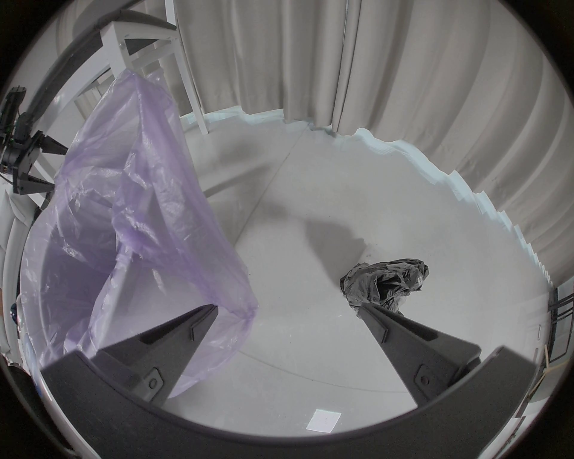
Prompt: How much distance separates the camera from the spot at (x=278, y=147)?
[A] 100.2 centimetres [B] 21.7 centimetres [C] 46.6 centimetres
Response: C

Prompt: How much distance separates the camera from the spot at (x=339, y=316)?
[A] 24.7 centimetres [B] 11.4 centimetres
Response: A

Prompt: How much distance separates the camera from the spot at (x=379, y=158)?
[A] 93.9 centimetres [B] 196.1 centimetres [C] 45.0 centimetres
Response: C

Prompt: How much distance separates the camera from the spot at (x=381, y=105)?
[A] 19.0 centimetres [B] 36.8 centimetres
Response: B

